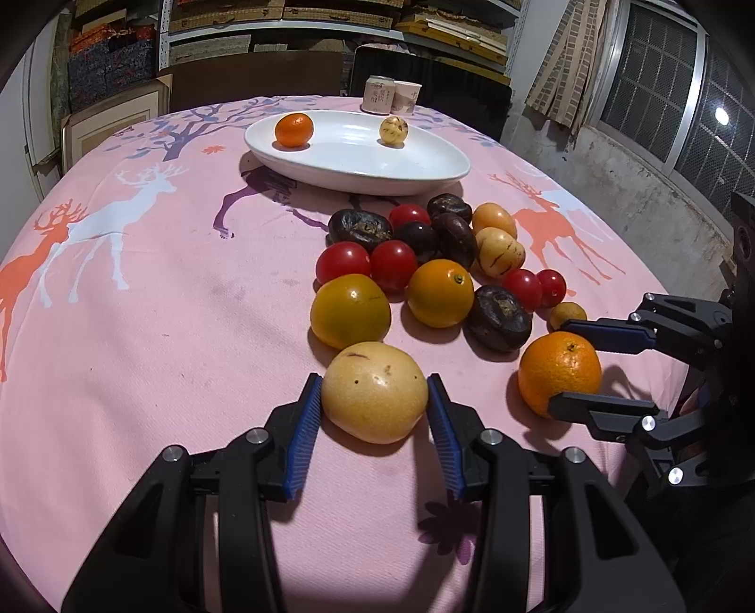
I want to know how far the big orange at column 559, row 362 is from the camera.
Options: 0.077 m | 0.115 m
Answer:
0.115 m
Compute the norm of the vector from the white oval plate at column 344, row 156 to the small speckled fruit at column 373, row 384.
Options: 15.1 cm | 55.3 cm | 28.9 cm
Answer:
28.9 cm
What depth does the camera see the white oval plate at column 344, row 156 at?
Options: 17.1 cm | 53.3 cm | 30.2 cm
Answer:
30.2 cm
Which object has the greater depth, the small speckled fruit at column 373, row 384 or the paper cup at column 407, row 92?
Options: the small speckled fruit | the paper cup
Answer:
the paper cup
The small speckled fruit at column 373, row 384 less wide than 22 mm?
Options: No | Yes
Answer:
No
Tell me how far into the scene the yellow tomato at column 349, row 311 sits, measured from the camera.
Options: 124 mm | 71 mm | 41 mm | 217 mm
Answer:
124 mm
